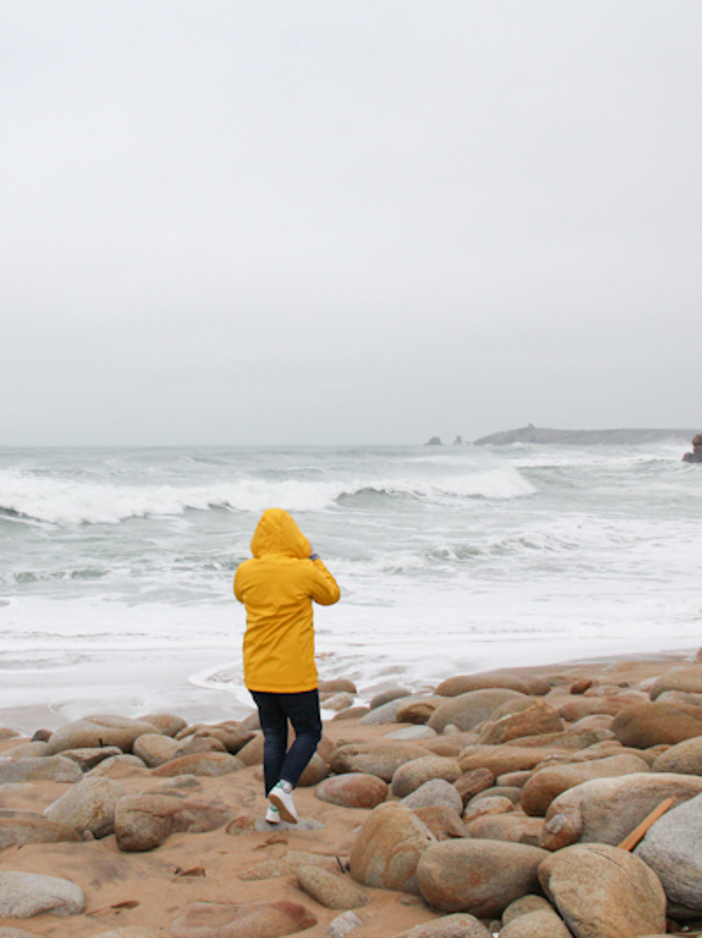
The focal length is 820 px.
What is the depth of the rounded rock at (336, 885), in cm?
308.8
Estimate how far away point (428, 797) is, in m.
3.955
